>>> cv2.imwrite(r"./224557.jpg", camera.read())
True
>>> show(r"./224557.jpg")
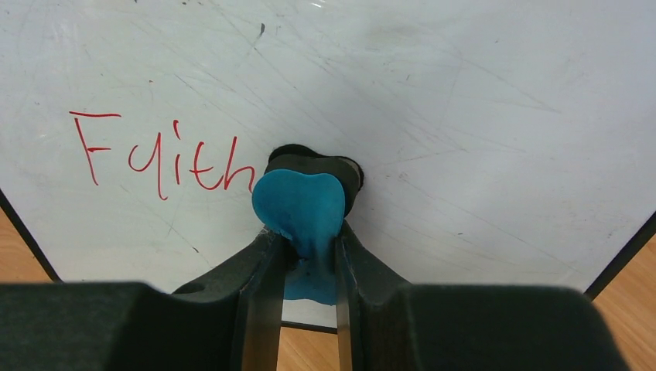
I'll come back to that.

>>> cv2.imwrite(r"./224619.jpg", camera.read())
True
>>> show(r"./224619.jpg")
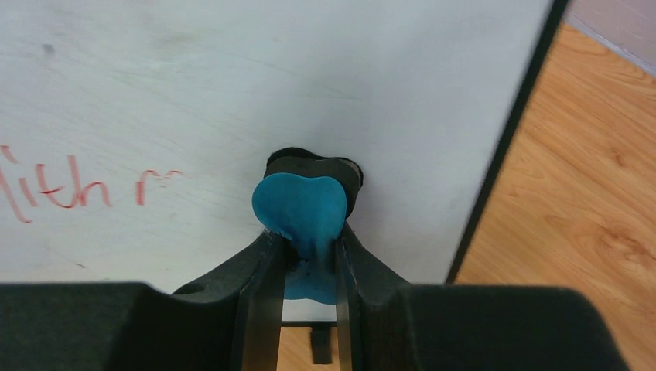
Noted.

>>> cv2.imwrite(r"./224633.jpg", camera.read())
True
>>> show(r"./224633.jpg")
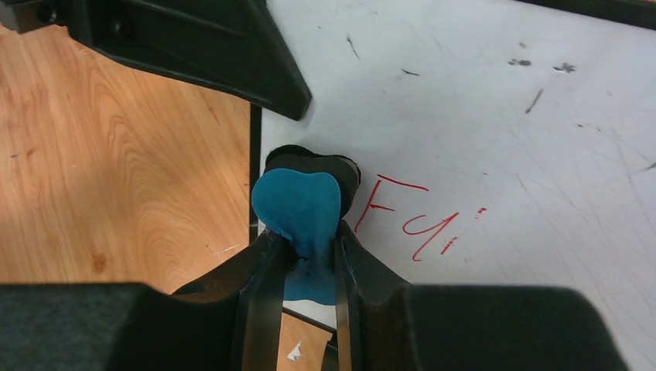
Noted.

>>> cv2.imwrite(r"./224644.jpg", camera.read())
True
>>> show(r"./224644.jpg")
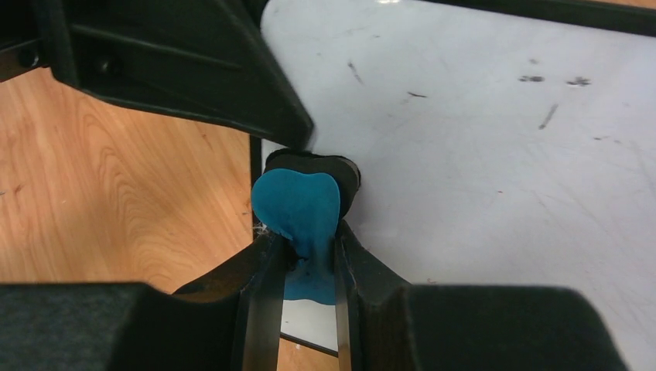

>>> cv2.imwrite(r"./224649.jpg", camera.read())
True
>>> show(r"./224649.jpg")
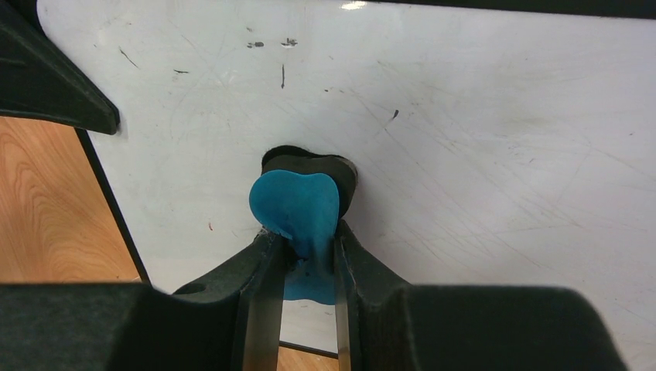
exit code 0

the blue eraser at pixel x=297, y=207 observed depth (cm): 11.5
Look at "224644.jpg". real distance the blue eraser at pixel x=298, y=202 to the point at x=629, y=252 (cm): 11.5
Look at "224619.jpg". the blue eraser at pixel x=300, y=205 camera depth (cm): 11.5
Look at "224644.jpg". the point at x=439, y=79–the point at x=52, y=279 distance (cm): 32.0
